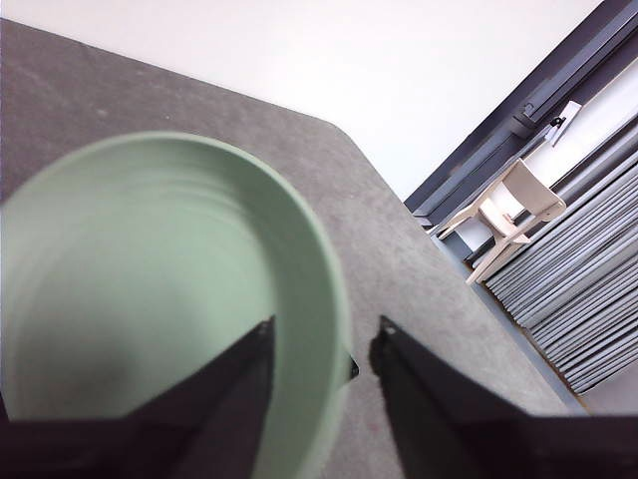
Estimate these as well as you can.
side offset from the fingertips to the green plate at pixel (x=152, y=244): Left: 9 cm.
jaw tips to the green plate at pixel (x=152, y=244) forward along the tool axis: 11 cm.
